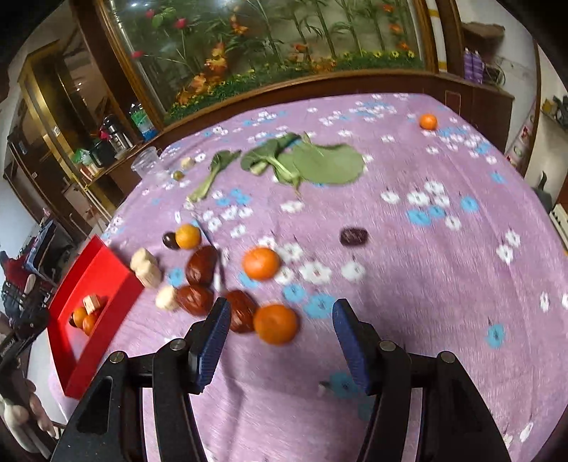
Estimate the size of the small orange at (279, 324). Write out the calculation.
True size ≈ 3.4 cm
Edge pixels: (253, 324), (298, 324)
Size in the image = 298 - 253 = 45 px
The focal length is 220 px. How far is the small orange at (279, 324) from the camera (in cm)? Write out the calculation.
Distance = focal length * true size / size in the image = 220 * 3.4 / 45 = 16.6 cm
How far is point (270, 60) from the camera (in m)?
0.913
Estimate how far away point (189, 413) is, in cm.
4.5
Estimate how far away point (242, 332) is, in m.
0.170
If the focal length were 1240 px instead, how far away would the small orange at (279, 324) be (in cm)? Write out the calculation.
Distance = focal length * true size / size in the image = 1240 * 3.4 / 45 = 93.7 cm
